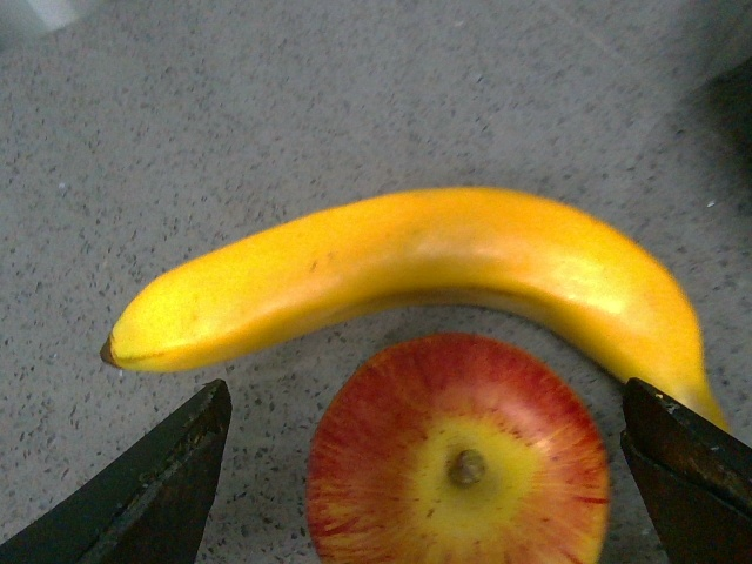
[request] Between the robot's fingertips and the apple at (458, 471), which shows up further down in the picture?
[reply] the apple at (458, 471)
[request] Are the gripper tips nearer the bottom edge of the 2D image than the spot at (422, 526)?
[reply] no
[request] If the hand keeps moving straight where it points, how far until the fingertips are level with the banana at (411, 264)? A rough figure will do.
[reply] 5 cm
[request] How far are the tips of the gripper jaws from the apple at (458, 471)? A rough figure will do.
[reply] 2 cm
